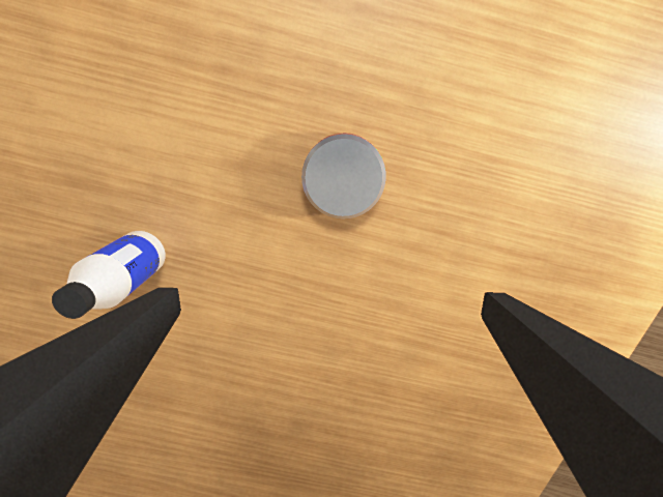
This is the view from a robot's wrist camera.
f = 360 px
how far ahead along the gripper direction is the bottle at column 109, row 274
0.205 m
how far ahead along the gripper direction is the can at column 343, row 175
0.258 m
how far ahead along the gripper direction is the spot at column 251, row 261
0.296 m
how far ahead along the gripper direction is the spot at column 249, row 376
0.297 m
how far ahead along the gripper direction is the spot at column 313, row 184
0.259 m
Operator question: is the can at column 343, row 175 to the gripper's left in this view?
No
